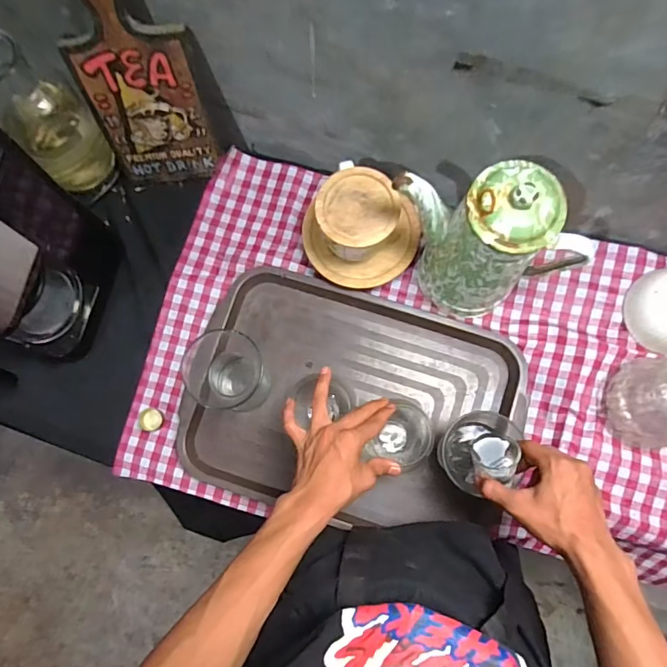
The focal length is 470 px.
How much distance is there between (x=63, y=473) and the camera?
1209mm

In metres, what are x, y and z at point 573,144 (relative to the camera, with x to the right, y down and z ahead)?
(0.252, -0.196, 0.525)

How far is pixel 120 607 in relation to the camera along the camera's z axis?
1.161 metres

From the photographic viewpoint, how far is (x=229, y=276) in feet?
2.160

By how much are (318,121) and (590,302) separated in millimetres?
420

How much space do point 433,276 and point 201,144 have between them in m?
0.355

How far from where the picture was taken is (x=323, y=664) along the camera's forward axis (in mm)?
310

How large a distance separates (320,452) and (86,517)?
41.50 inches

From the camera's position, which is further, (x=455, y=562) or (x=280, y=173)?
(x=280, y=173)

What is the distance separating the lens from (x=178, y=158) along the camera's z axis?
2.159 feet

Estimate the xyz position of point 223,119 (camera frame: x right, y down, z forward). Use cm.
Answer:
(-14.7, -27.8, 64.0)

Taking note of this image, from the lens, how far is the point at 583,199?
0.600 metres

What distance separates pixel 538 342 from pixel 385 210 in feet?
0.884

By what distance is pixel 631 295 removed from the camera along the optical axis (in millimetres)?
609

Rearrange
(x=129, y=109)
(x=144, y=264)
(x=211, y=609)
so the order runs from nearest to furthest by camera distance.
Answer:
(x=211, y=609) → (x=129, y=109) → (x=144, y=264)

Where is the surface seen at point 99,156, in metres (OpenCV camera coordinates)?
(-0.325, -0.241, 0.660)

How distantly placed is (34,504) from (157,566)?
0.377 m

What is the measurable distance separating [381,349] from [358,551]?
11.43 inches

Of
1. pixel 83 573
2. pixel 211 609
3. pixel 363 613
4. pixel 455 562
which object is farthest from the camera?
pixel 83 573

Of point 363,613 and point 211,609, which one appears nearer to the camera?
point 363,613

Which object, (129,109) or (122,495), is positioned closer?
(129,109)

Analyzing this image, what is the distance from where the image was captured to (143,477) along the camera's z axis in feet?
1.997

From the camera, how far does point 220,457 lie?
0.601m
